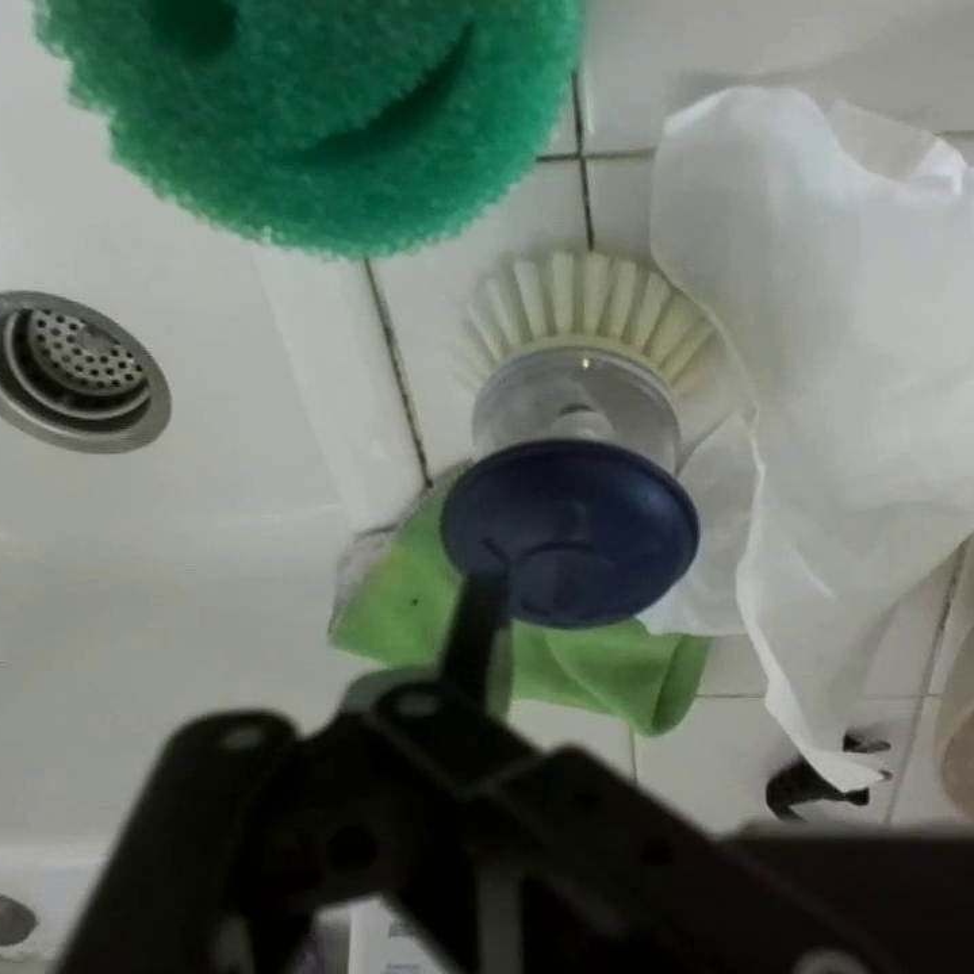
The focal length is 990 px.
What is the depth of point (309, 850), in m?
0.111
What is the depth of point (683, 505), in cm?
21.4
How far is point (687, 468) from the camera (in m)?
0.300
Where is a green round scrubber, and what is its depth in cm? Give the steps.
Pixel: (330, 119)
Opposite edges: (110, 128), (551, 128)
Apparent size = 551 - 110 = 441 px
Actual size ~ 8.3 cm
Distance from the camera = focal length * actual size / apparent size = 990 * 8.3 / 441 = 18.6 cm
